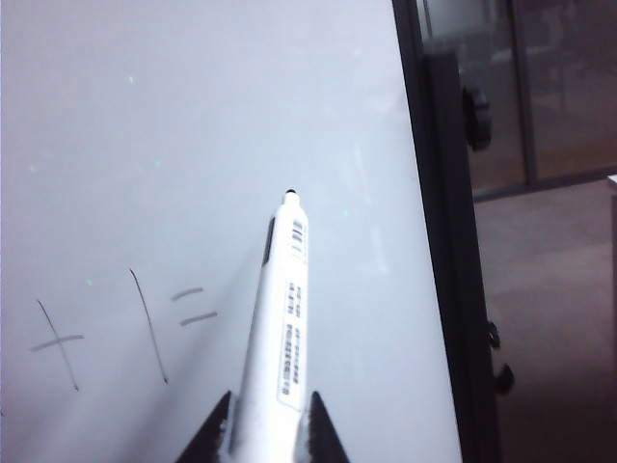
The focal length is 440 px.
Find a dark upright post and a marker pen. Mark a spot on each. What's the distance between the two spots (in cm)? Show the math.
Dark upright post: pixel (439, 193), depth: about 35.5 cm
Marker pen: pixel (284, 329), depth: about 10.9 cm
Difference across the image: about 12.1 cm
Depth difference = 35.5 - 10.9 = 24.6 cm
Straight-line distance = sqrt(difference across the image^2 + depth difference^2) = sqrt(12.1^2 + 24.6^2) = 27.4 cm
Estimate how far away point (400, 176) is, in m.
0.36
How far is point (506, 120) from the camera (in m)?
2.78
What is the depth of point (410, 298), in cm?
40.0
